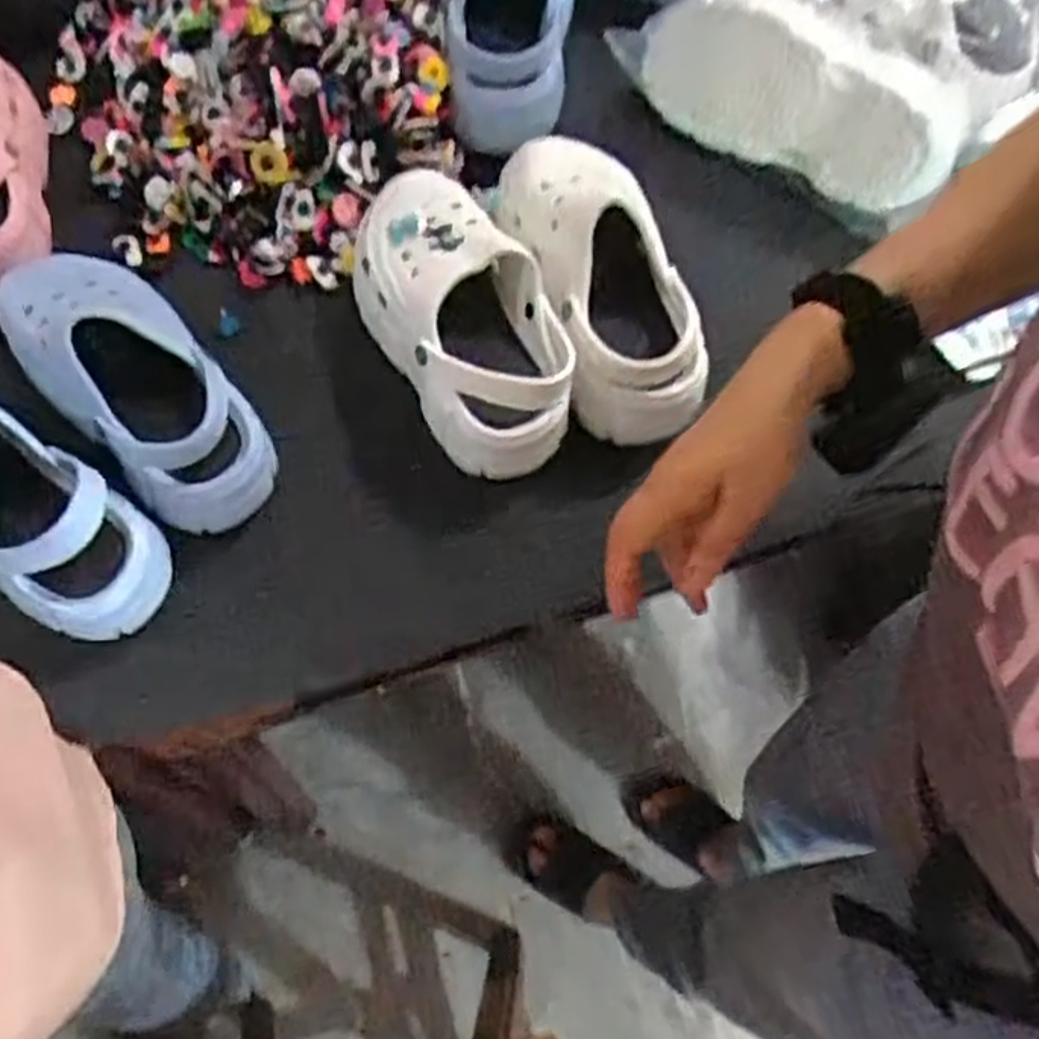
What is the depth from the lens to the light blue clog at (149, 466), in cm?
68.2
